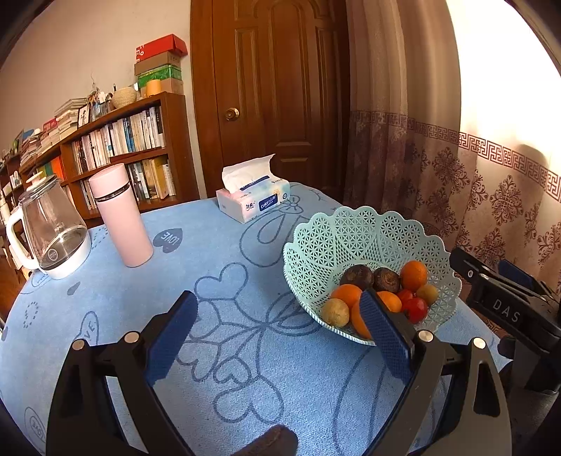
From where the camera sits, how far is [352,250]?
0.301 m

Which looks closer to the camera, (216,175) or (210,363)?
(210,363)

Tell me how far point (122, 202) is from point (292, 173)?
998 millimetres

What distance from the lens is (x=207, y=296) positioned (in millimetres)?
251

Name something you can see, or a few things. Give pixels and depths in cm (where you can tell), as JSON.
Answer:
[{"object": "glass kettle", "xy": [52, 231]}, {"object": "tissue pack", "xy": [252, 203], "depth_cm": 39.2}, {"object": "pale green lattice basket", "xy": [350, 224], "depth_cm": 30.9}, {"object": "pink flask", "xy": [121, 214], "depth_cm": 25.7}, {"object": "brownish fruit", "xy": [335, 312], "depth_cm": 17.8}]

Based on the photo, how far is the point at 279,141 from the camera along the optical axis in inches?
42.19

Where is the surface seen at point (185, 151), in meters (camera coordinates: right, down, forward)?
(-0.478, -0.409, 0.985)

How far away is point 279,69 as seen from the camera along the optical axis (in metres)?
0.871

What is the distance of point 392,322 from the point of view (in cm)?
7.5

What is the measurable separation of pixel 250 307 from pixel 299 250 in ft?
0.294

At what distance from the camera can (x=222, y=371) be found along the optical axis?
0.170m

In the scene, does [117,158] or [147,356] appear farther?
[117,158]

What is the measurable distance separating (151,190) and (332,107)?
3.467 ft

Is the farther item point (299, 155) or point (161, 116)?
point (299, 155)

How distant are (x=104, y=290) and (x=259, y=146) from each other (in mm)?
1008

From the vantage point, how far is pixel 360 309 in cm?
10.3

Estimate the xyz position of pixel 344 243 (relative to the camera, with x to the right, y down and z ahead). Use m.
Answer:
(0.097, 0.018, 0.304)

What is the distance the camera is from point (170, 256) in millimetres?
318
